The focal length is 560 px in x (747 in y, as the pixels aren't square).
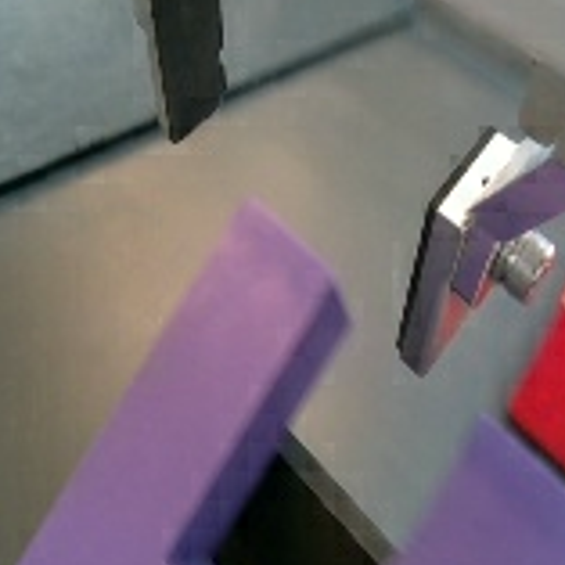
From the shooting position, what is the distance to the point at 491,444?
0.116 m

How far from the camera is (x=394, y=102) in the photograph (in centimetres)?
42.4

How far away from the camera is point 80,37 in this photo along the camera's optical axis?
0.304 metres

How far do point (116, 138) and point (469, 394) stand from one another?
0.212m

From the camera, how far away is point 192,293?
0.143 metres

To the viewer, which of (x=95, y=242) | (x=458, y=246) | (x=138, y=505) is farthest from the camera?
(x=95, y=242)

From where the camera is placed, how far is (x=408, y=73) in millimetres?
460

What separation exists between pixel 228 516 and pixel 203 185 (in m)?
0.186

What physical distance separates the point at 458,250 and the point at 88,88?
0.248 m

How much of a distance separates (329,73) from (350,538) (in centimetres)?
32.9

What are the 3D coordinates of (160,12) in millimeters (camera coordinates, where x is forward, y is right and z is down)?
(143, -31, -51)

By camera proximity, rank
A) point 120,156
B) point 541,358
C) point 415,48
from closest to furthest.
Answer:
point 541,358
point 120,156
point 415,48

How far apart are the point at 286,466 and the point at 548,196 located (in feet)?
0.295

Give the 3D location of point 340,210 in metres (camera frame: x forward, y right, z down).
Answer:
(0.326, 0.033, -0.031)

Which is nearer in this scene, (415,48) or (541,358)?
(541,358)

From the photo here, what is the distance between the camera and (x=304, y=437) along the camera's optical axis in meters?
0.225

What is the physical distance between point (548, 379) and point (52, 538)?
19.7 centimetres

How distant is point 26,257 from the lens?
0.251 meters

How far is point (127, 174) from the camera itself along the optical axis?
11.95 inches

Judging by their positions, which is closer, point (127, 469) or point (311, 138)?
point (127, 469)

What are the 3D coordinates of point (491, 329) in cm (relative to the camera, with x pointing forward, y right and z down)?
(29.1, 10.7, 1.8)

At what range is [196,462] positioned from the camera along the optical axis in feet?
0.431

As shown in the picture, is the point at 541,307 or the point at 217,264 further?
the point at 541,307
